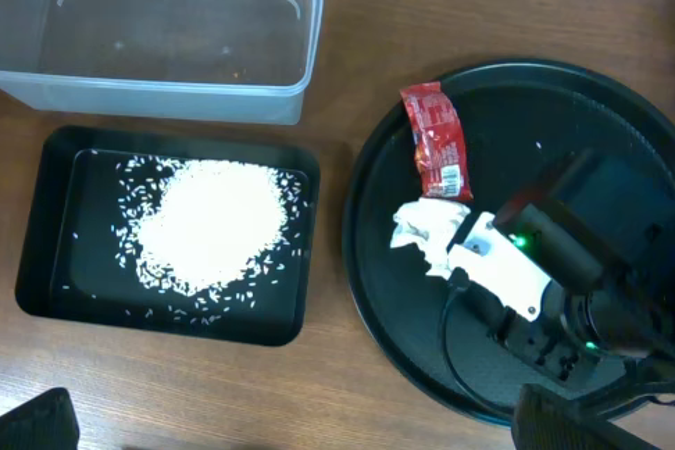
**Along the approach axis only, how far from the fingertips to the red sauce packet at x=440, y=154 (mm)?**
about 358 millimetres

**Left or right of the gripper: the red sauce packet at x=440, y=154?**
right

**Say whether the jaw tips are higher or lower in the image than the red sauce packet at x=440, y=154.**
lower

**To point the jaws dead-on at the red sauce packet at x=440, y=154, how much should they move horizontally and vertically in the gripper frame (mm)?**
right: 136 millimetres; down: 36 millimetres

